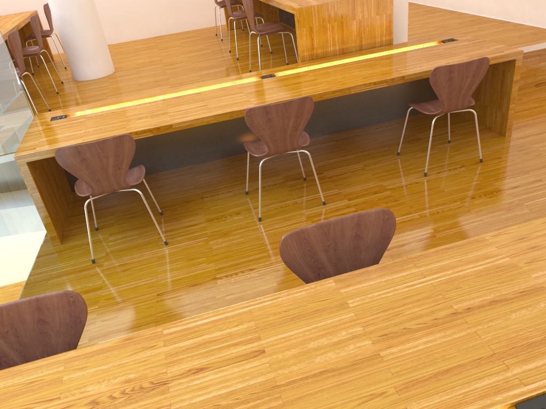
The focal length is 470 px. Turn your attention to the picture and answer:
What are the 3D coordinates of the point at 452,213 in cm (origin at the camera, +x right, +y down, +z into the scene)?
(101, 5, 265)

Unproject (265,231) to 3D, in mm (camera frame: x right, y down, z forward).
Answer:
(-41, 155, 2722)

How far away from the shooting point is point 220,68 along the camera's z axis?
4.58 m

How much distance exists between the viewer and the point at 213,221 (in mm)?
2881

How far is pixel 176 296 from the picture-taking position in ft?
7.61

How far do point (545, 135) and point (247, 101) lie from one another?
7.01 ft

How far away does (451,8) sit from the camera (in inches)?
224

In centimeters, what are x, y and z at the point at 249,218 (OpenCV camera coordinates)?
(-14, 8, 287)

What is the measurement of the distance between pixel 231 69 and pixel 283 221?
226 cm

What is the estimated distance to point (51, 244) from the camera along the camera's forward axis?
288cm

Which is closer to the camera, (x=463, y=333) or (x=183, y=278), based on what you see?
(x=463, y=333)

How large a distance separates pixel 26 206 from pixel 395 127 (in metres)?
2.71

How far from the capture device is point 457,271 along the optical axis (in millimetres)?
1333

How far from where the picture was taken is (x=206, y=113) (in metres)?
2.77

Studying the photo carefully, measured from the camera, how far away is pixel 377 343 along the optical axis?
1.15 metres

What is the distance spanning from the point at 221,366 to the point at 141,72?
4271 millimetres

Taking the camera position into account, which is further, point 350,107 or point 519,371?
point 350,107

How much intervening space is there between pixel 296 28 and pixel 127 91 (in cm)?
173

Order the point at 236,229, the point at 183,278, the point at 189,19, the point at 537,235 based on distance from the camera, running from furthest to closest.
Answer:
the point at 189,19, the point at 236,229, the point at 183,278, the point at 537,235

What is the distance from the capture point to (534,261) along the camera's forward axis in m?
1.33

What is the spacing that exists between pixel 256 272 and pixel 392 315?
125 cm

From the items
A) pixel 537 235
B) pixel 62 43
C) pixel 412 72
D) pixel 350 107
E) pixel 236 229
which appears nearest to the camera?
pixel 537 235

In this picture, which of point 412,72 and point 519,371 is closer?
point 519,371
